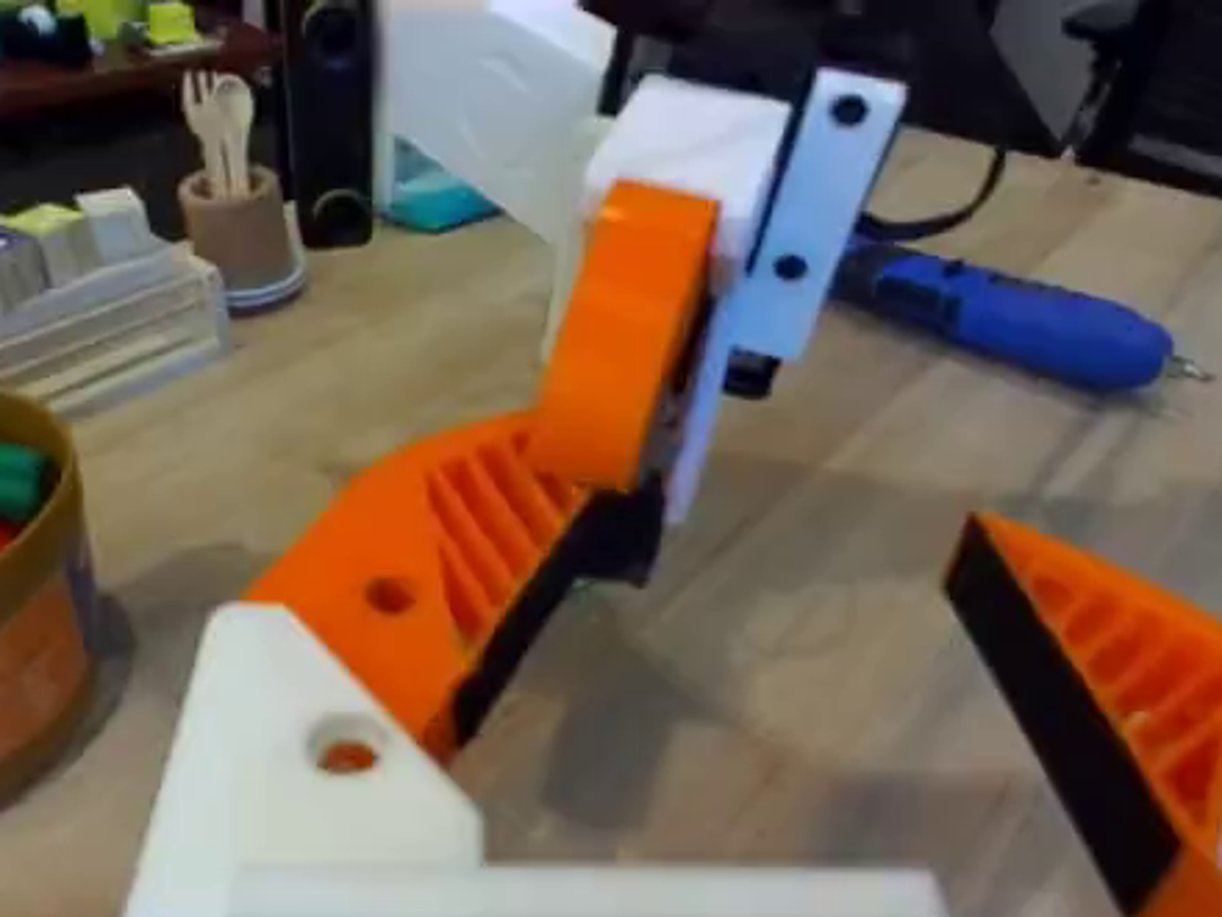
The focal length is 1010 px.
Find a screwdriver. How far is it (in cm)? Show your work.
Pixel: (1053, 332)
Edges: (1011, 366), (1035, 283)
Span in pixels = sqrt((1035 - 1011)^2 + (366 - 283)^2) = 86 px
Actual span ≈ 4.5 cm
Depth = focal length * actual span / span in pixels = 1010 * 4.5 / 86 = 52.8 cm
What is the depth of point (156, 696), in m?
0.374
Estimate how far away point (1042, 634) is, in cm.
14.7
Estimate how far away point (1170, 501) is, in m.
0.471
